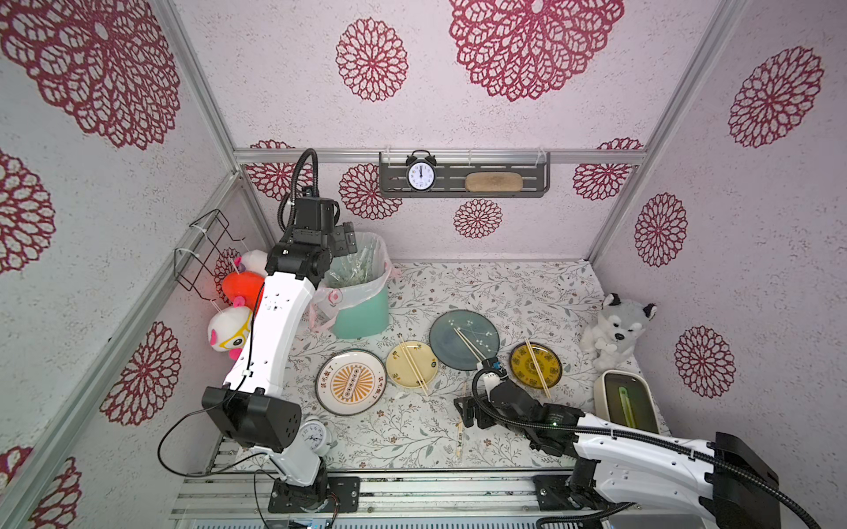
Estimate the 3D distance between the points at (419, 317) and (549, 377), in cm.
43.2
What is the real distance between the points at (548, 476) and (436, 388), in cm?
34.3
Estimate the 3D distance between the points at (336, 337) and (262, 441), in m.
0.565
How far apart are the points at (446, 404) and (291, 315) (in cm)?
55.8
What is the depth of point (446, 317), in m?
1.061
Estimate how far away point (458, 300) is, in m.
1.130
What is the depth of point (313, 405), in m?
0.894
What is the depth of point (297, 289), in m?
0.490
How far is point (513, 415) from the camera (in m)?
0.614
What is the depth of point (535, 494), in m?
0.761
